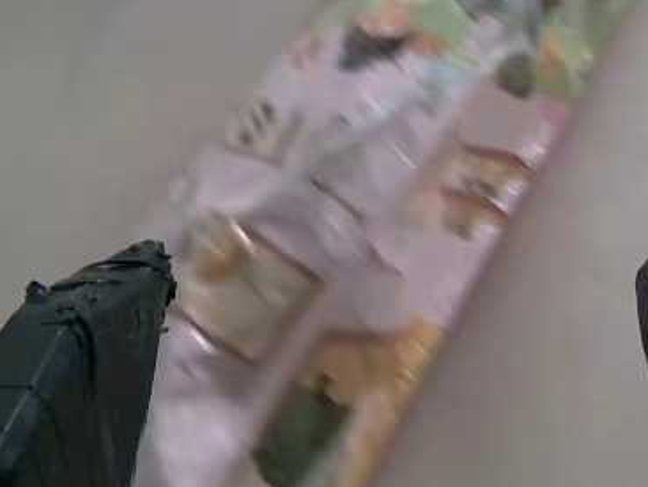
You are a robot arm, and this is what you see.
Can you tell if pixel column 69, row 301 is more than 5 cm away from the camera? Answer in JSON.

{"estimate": true}

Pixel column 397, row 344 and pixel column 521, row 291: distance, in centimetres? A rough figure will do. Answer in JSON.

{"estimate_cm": 4}

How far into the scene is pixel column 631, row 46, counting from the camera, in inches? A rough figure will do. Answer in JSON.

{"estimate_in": 7}

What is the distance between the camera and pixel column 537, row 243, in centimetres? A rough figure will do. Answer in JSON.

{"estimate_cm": 17}

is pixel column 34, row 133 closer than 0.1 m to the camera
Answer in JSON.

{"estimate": false}

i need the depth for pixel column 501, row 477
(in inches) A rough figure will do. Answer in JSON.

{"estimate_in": 6}

